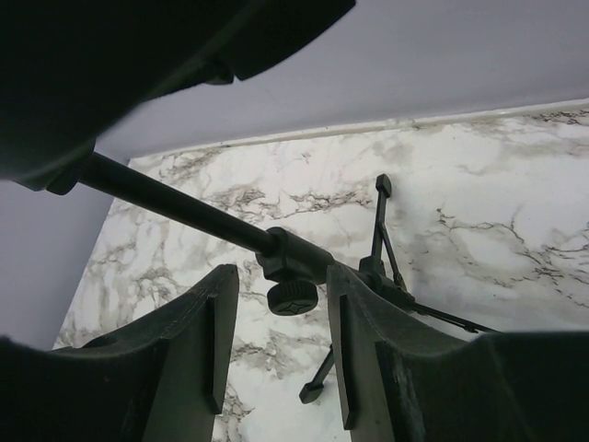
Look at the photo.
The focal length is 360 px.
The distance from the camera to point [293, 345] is 0.326 m.
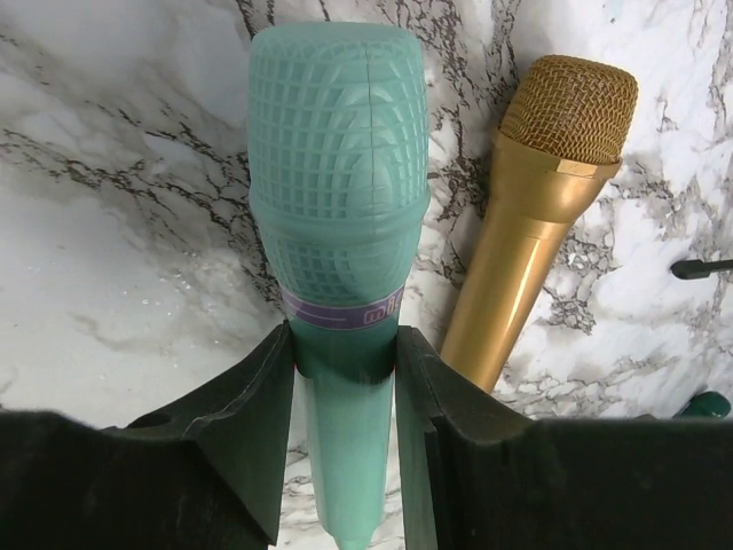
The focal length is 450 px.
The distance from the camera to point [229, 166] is 0.146 m.
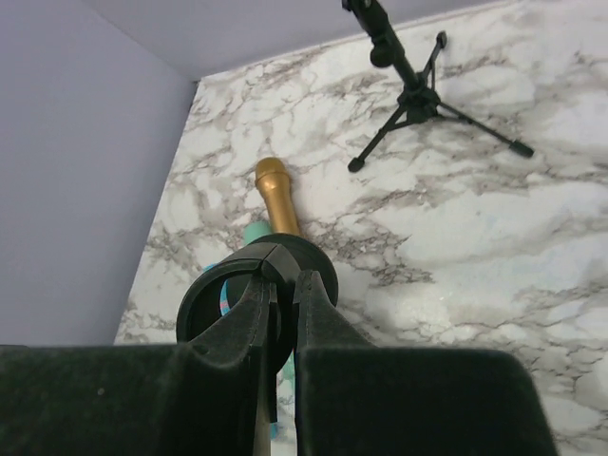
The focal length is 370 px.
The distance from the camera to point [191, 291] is 0.136 m.
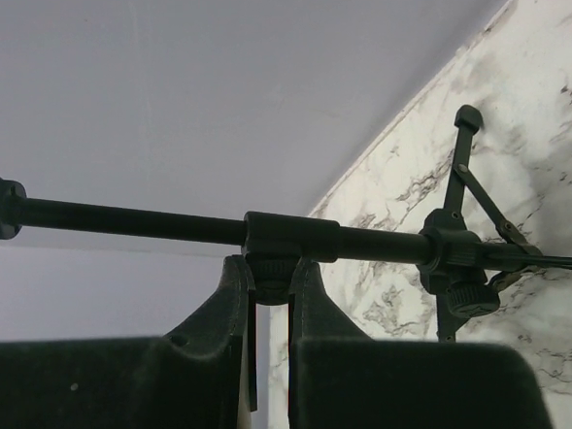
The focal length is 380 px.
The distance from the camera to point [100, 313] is 0.721 m.
